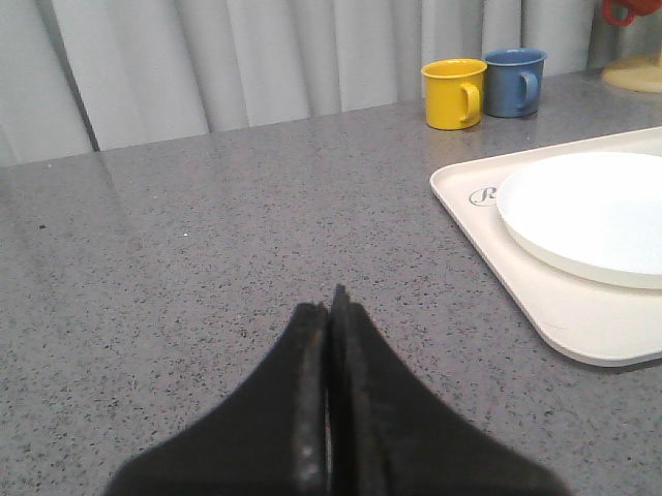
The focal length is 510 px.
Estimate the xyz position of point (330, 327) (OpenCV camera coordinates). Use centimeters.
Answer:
(0.0, 2.3, 11.5)

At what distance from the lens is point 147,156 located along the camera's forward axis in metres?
0.674

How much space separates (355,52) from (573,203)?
0.391 m

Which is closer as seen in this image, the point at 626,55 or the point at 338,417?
the point at 338,417

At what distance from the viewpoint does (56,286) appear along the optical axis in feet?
1.404

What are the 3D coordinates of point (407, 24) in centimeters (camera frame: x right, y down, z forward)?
(10.4, -27.9, 70.8)

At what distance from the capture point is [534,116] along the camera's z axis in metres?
0.636

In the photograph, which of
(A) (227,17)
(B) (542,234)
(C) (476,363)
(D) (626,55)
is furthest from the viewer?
(D) (626,55)

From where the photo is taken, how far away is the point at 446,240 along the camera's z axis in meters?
0.419

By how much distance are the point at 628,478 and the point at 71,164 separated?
680mm

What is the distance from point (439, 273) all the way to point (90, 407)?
24.9cm

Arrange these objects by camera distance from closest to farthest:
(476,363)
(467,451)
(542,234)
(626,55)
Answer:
(467,451) < (476,363) < (542,234) < (626,55)

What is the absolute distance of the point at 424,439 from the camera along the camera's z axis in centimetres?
6.7

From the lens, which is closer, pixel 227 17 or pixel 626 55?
pixel 227 17

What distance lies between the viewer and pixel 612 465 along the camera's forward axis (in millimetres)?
240

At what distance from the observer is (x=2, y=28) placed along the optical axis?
616 mm

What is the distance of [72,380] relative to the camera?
1.087 feet

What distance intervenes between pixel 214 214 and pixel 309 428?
0.455m

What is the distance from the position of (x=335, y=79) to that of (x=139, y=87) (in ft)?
0.875

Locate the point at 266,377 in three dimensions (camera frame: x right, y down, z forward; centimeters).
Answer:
(-1.1, 2.5, 8.4)

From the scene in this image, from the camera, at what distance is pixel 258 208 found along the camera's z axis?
50.8 cm

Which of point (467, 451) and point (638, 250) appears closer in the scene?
point (467, 451)

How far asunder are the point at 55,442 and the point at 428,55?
2.097 ft
